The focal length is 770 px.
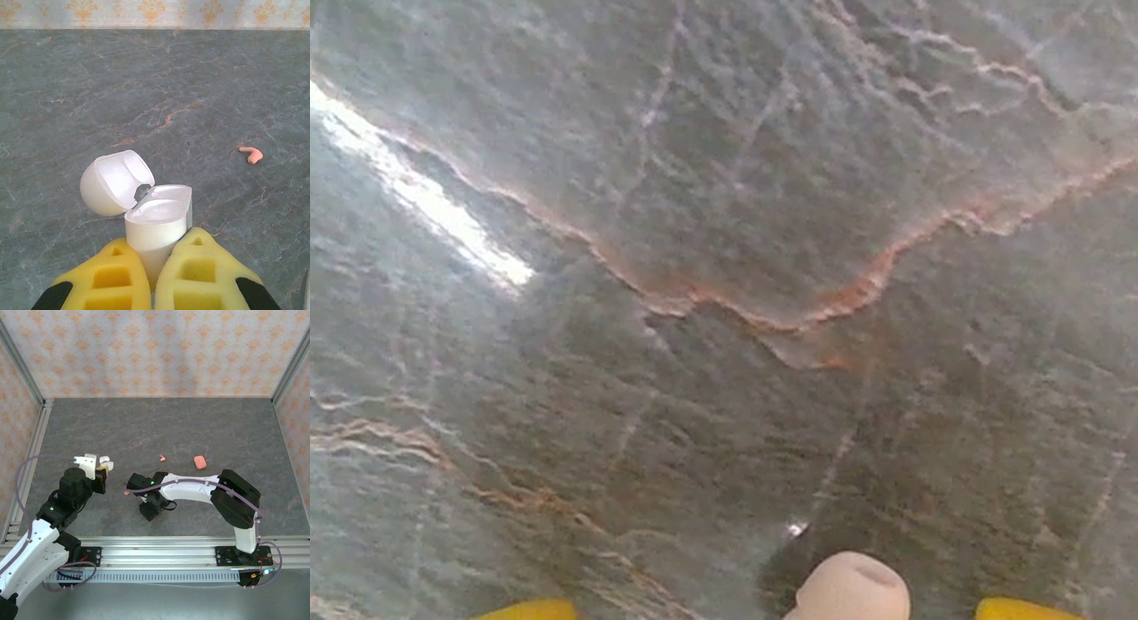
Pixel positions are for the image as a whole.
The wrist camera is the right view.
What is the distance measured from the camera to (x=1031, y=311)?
8.1cm

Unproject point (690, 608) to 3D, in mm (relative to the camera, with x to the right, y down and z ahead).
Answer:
(-4, 38, 96)

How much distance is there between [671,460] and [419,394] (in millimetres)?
30

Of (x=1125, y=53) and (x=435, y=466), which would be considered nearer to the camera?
(x=1125, y=53)

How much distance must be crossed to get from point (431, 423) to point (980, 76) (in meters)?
0.071

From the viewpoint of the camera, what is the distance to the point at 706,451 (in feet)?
0.292

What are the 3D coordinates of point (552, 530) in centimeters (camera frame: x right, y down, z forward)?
(-2.1, 2.7, 9.4)

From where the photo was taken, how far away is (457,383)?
8.9cm

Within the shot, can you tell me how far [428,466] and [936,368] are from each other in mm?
61

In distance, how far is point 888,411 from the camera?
0.086m

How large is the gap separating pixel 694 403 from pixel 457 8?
0.046 meters

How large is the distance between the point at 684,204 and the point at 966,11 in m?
0.033

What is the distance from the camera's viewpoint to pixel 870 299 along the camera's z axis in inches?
3.23

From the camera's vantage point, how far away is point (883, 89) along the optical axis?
0.075m

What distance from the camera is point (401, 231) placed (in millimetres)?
84

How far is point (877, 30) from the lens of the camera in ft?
0.242

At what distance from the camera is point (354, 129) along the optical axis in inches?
3.19

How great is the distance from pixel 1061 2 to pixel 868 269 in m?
0.031

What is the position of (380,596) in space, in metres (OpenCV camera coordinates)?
(-0.044, 0.037, 0.099)

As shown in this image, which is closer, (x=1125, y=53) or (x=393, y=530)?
(x=1125, y=53)
